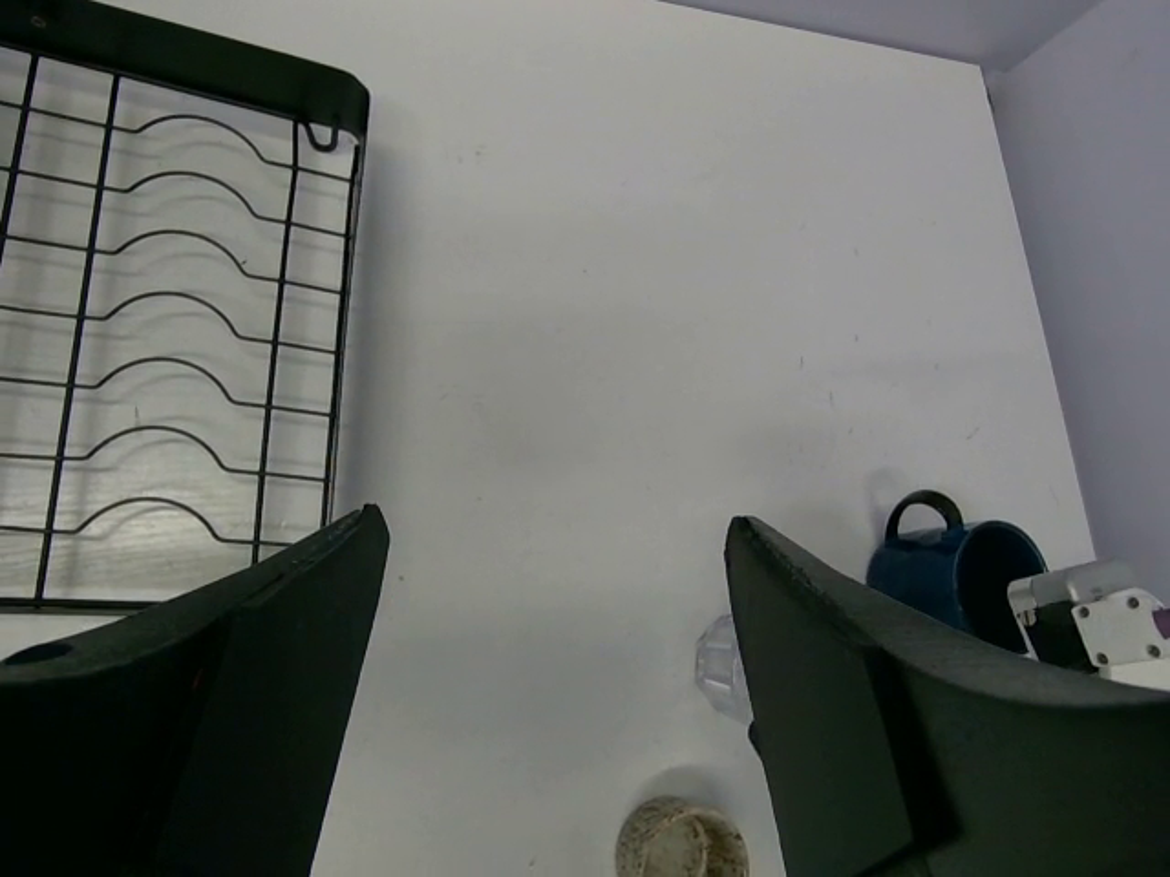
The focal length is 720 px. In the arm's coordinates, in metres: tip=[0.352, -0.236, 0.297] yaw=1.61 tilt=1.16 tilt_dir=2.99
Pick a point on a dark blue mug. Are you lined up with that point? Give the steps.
Dark blue mug: pixel (951, 567)
Spot straight below the gripper: (372, 583)
Offset right in the picture: about 0.345 m
Offset up in the picture: about 0.015 m
Picture right, in the arm's axes = (cos(yaw), sin(yaw)) = (cos(1.61), sin(1.61)) = (-0.039, 0.999)
Picture up, in the arm's axes = (-sin(yaw), cos(yaw)) = (-0.999, -0.039)
Move = offset right * picture right + offset up * picture up = 0.345 * (-0.039, 0.999) + 0.015 * (-0.999, -0.039) = (-0.028, 0.344) m
New position = tip + move = (0.352, -0.236) + (-0.028, 0.344) = (0.324, 0.108) m
Length of the move = sqrt((-0.028)^2 + 0.344^2) = 0.345 m
Lined up (within 0.02 m)? 0.345 >= 0.02, so no
